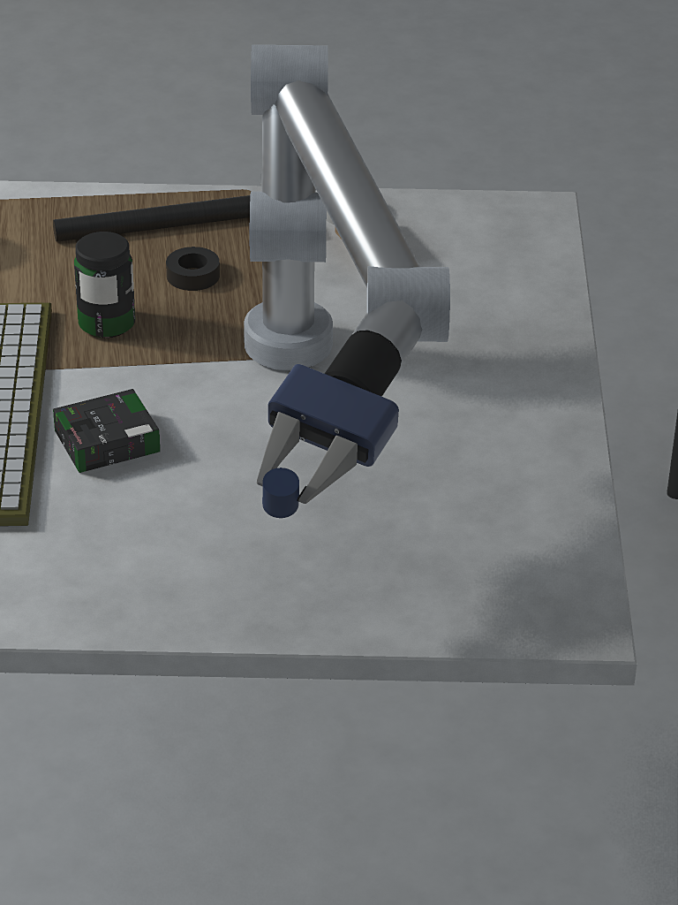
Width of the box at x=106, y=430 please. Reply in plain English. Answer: That'd be about 0.09 meters.
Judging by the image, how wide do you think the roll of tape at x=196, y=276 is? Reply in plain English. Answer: About 0.06 meters across.
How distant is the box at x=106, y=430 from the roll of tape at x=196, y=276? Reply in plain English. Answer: Close to 0.30 meters.
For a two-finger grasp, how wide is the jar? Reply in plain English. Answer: I'd say 0.06 meters.
